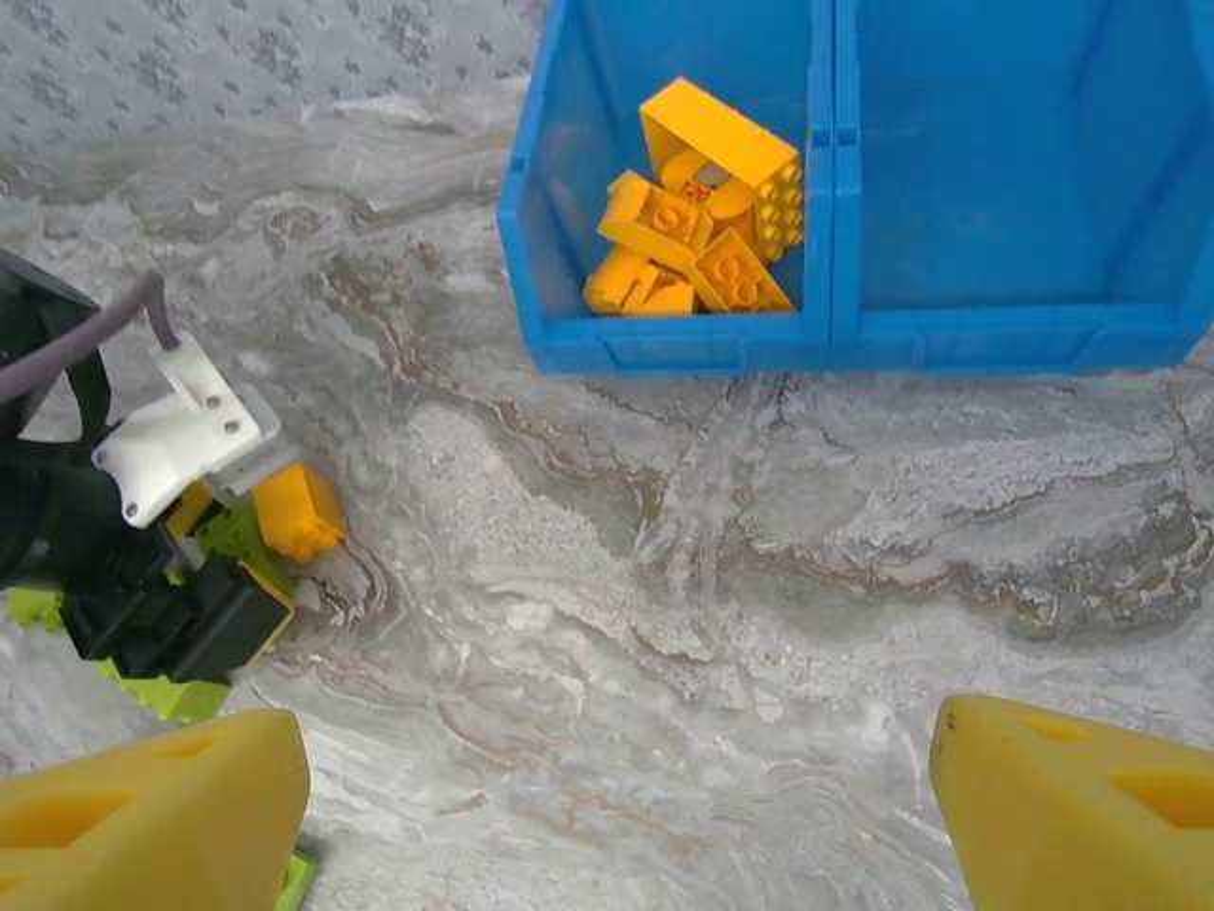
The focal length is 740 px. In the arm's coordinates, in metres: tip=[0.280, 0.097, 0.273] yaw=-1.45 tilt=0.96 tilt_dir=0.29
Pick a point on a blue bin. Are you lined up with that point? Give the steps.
Blue bin: at (664, 344)
Spot straight below the gripper: (758, 819)
Gap right in the picture ≈ -0.019 m
Gap up in the picture ≈ 0.213 m
Picture right, in the arm's axes = (cos(yaw), sin(yaw)) = (cos(-1.45), sin(-1.45)) = (0.121, -0.993)
Picture up, in the arm's axes = (-sin(yaw), cos(yaw)) = (0.993, 0.121)
Move = gap right × picture right + gap up × picture up = -0.019 × (0.121, -0.993) + 0.213 × (0.993, 0.121) = (0.209, 0.045) m
New position = tip + move = (0.280, 0.097) + (0.209, 0.045) = (0.489, 0.142) m
Distance to move = √(0.209² + 0.045²) = 0.214 m
Lined up (within 0.02 m)? 0.214 ≥ 0.02, so no
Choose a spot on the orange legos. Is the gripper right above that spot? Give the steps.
Orange legos: at (691, 219)
Spot straight below the gripper: (758, 819)
Gap right in the picture ≈ -0.001 m
Gap up in the picture ≈ 0.293 m
Picture right, in the arm's axes = (cos(yaw), sin(yaw)) = (cos(-1.45), sin(-1.45)) = (0.121, -0.993)
Picture up, in the arm's axes = (-sin(yaw), cos(yaw)) = (0.993, 0.121)
Move = gap right × picture right + gap up × picture up = -0.001 × (0.121, -0.993) + 0.293 × (0.993, 0.121) = (0.291, 0.036) m
New position = tip + move = (0.280, 0.097) + (0.291, 0.036) = (0.571, 0.133) m
Distance to move = √(0.291² + 0.036²) = 0.293 m
Lined up (within 0.02 m)? 0.293 ≥ 0.02, so no
